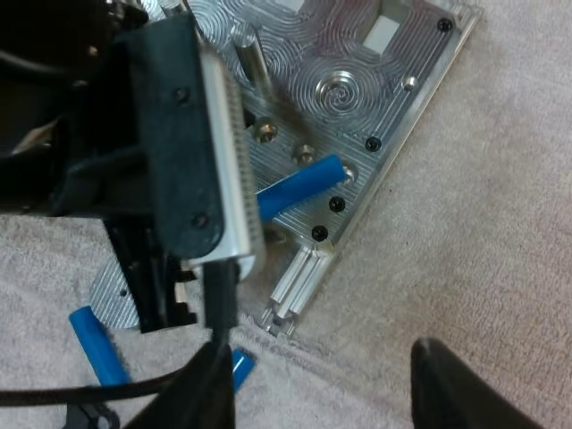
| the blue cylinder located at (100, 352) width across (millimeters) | 18 |
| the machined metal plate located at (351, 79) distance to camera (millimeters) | 364 |
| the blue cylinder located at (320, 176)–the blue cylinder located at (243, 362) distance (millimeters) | 142 |
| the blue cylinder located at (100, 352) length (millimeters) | 60 |
